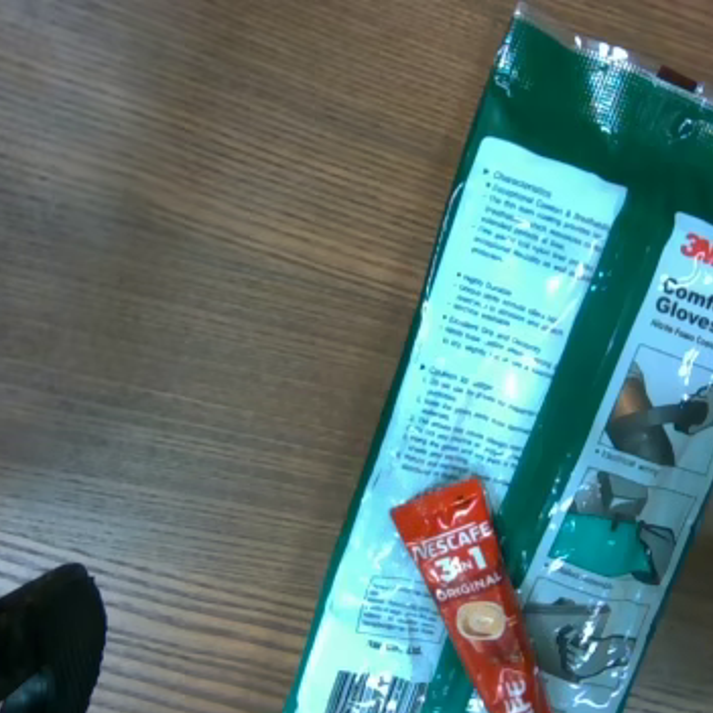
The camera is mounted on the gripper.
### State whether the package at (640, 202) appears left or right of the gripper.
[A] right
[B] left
[A] right

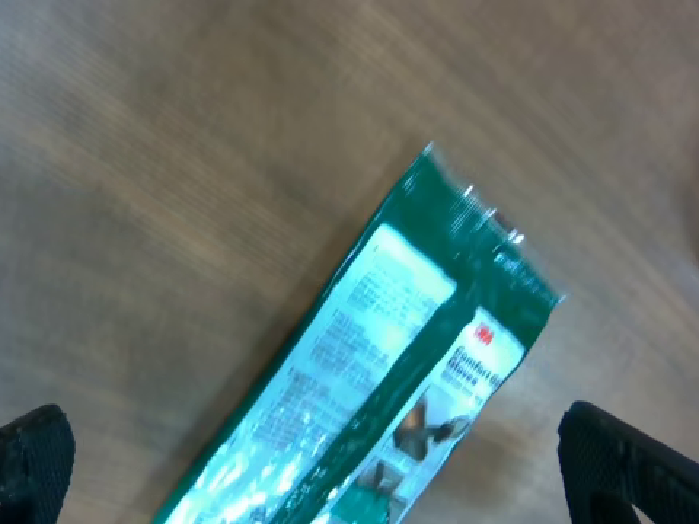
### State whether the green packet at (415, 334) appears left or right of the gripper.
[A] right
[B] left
[A] right

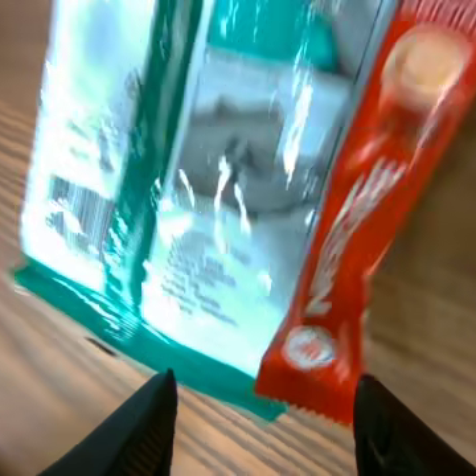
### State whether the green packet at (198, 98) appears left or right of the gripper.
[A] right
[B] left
[B] left

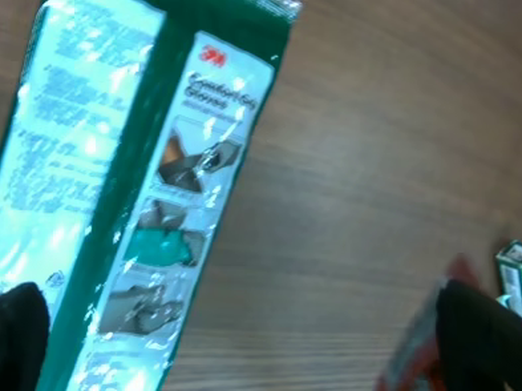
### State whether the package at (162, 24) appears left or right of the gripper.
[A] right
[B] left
[B] left

